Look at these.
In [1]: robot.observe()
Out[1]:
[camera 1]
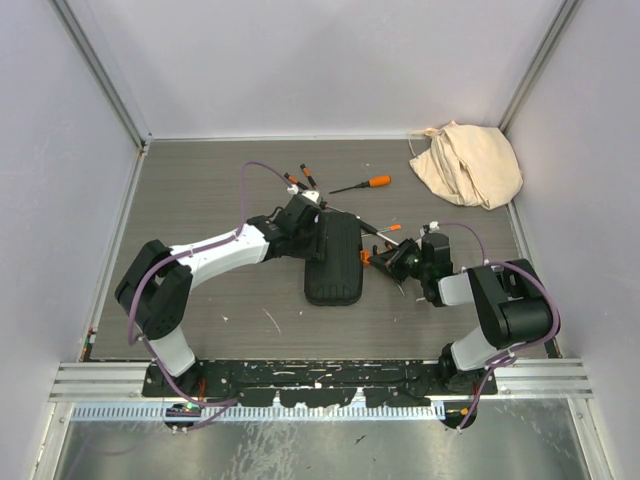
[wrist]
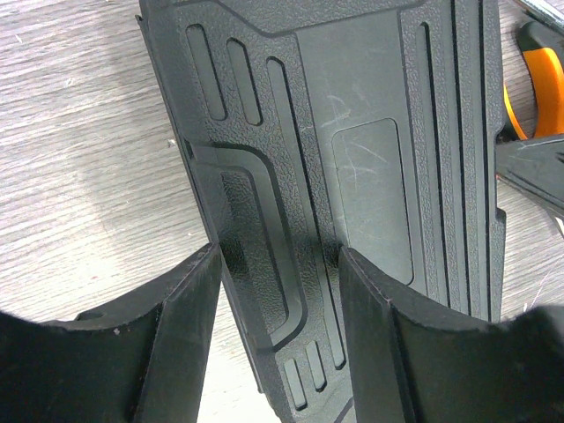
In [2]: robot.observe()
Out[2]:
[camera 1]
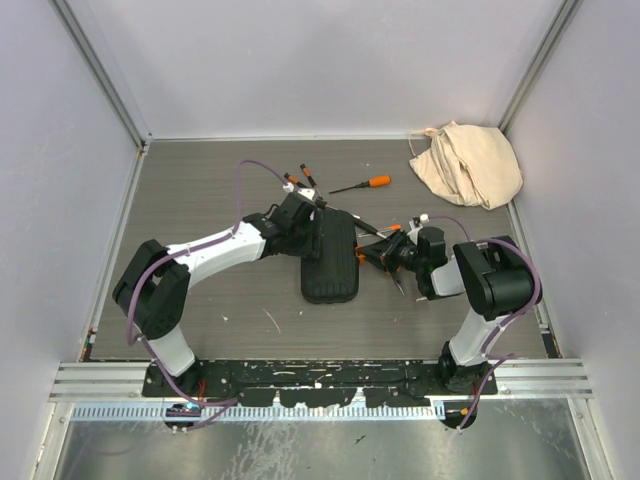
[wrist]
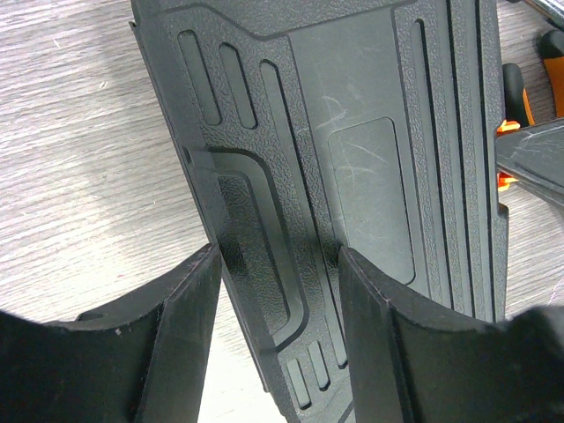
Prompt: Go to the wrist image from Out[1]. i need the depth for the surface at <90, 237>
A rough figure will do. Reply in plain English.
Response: 19 cm from the camera.

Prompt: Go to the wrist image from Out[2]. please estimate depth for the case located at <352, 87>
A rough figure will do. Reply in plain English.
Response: Around 13 cm.

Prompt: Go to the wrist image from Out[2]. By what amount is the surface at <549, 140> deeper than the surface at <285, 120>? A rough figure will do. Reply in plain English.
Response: Around 4 cm, I think.

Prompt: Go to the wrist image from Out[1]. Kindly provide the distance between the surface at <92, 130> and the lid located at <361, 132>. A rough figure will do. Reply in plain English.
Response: It comes to 13 cm.

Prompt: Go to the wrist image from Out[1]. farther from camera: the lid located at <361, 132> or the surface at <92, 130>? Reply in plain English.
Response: My answer is the surface at <92, 130>.

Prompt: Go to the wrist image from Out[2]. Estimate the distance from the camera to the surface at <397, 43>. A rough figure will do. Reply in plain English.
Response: 13 cm from the camera.

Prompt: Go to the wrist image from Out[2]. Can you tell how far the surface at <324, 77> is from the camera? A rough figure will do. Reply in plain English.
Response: The surface at <324, 77> sits about 13 cm away.

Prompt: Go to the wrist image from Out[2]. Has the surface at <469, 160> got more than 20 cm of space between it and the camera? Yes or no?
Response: no

